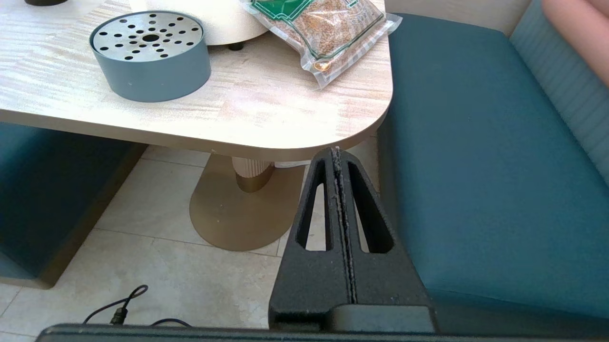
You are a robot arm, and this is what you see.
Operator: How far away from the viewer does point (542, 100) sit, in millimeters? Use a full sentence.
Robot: Along the camera's viewing axis, point (542, 100) is 804 millimeters out.
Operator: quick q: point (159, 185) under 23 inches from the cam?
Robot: no
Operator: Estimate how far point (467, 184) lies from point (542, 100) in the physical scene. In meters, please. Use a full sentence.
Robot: Taking depth into account, point (542, 100) and point (467, 184) are 0.411 meters apart.
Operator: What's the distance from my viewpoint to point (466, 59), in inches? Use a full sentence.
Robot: Relative to the camera, point (466, 59) sits at a depth of 35.8 inches.
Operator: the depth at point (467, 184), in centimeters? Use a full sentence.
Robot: Point (467, 184) is at a depth of 61.8 centimeters.
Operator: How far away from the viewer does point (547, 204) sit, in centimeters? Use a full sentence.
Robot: Seen from the camera, point (547, 204) lies at a depth of 59.5 centimeters.
